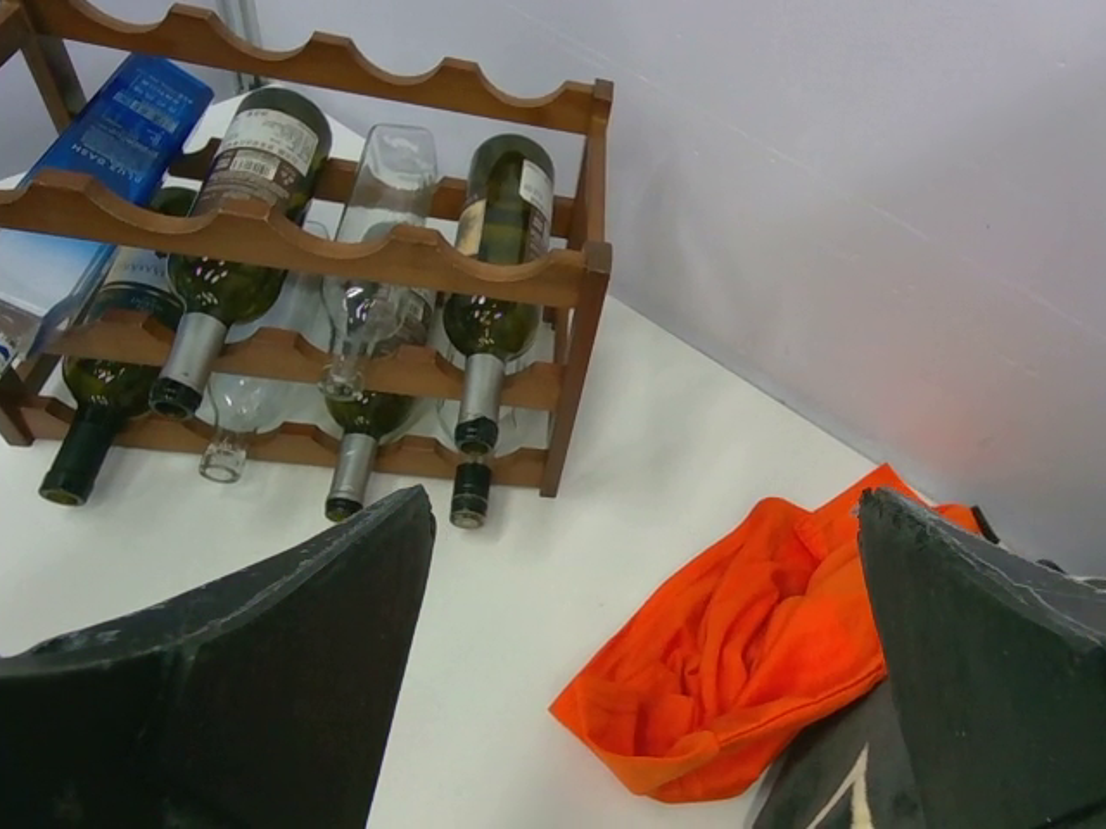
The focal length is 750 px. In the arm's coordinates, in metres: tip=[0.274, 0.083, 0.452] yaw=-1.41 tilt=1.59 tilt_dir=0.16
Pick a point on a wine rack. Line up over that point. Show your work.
Wine rack: at (61, 206)
Spot straight below the gripper: below the picture
Error right in the picture ~ -0.293 m
Error up in the picture ~ 0.274 m
Picture right, in the arm's axes = (cos(yaw), sin(yaw)) = (cos(-1.41), sin(-1.41)) = (0.160, -0.987)
Picture up, in the arm's axes = (-sin(yaw), cos(yaw)) = (0.987, 0.160)
Move = error right * picture right + error up * picture up = -0.293 * (0.160, -0.987) + 0.274 * (0.987, 0.160) = (0.224, 0.333) m
New position = tip + move = (0.274, 0.083) + (0.224, 0.333) = (0.498, 0.416) m
Length of the move = sqrt(0.224**2 + 0.333**2) = 0.401 m
Already lined up (within 0.02 m)? 0.401 >= 0.02, so no
